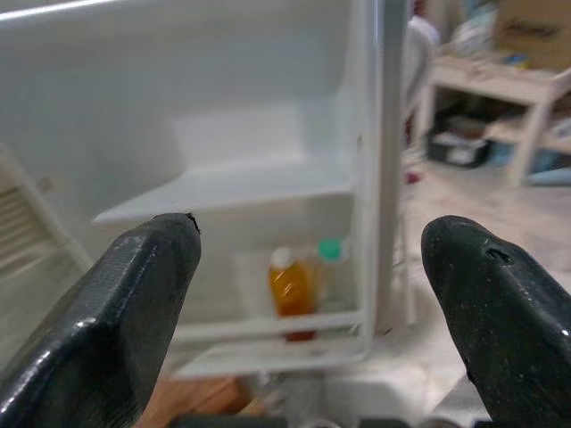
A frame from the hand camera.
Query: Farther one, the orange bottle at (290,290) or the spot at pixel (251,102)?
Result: the orange bottle at (290,290)
